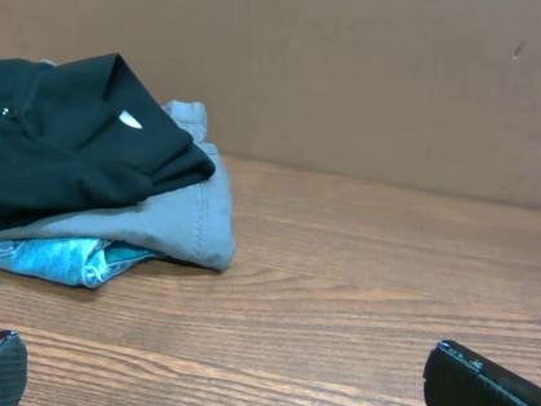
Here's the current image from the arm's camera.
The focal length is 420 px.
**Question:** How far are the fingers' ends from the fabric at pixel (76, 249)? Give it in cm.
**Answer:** 25.6 cm.

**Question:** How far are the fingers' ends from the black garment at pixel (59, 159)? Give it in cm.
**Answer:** 28.5 cm.

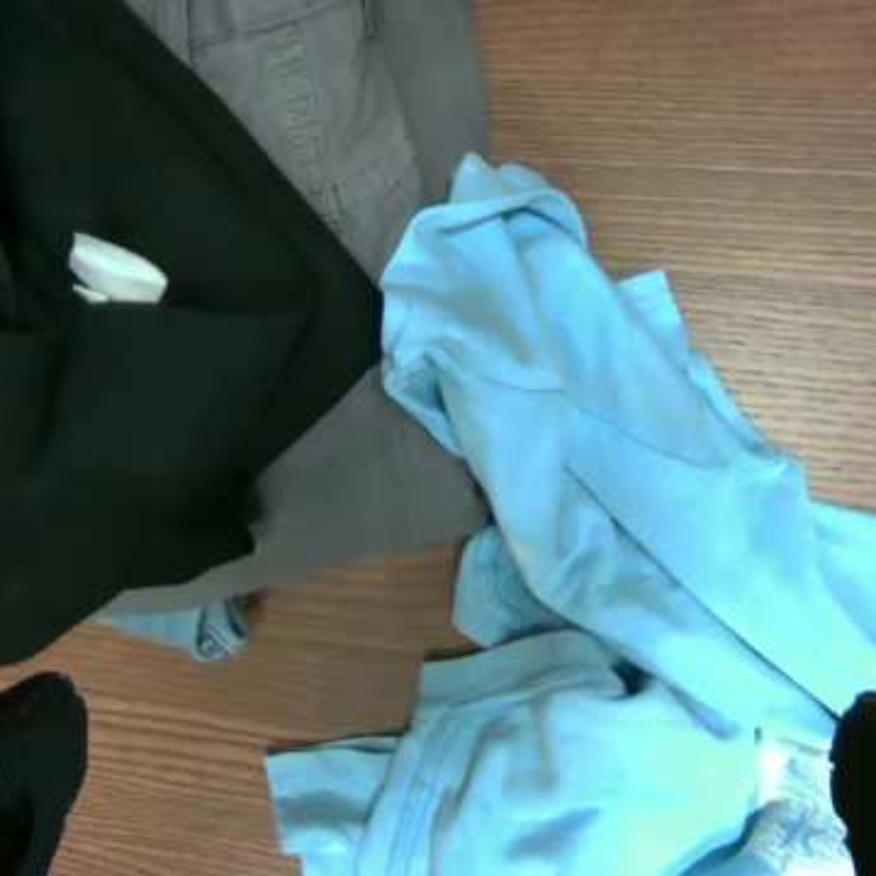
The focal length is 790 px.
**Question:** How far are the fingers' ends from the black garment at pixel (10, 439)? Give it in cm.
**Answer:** 21.4 cm.

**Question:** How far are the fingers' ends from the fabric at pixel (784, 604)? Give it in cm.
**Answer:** 23.4 cm.

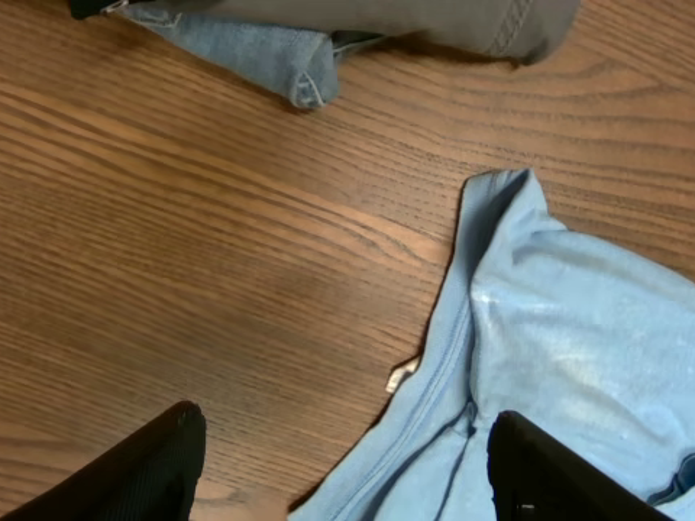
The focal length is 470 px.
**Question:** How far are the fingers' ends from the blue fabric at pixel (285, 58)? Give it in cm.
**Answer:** 15.7 cm.

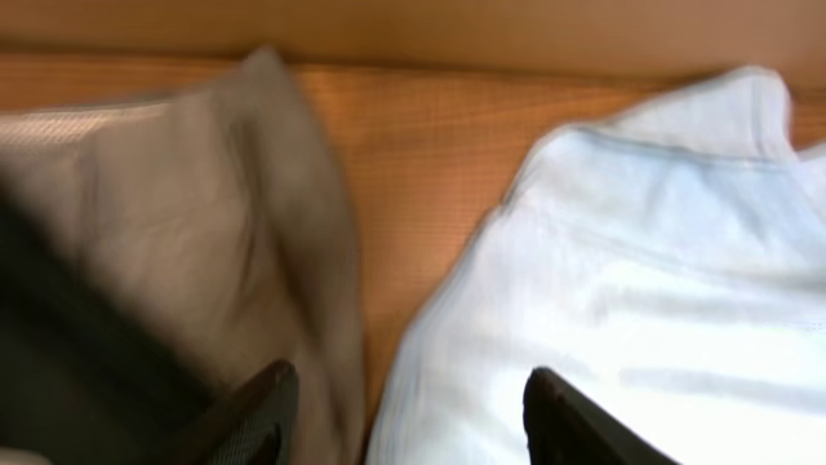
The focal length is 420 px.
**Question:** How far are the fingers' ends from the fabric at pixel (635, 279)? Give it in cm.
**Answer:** 19.0 cm.

